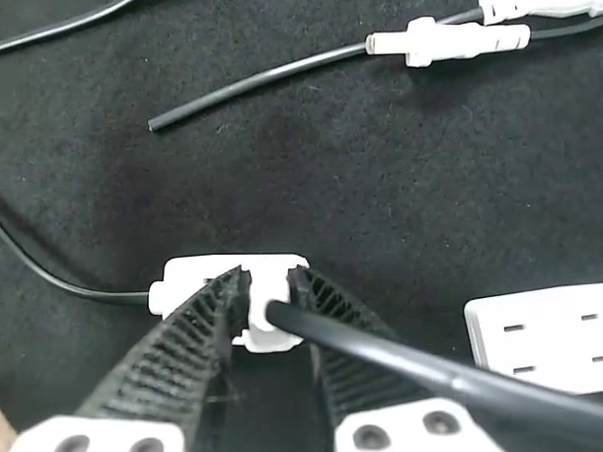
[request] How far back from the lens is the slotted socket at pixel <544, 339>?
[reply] ~5.1 inches
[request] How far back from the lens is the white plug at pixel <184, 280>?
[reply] ~5.6 inches
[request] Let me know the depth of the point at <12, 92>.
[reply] ~7.6 inches
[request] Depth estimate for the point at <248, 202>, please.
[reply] ~6.6 inches
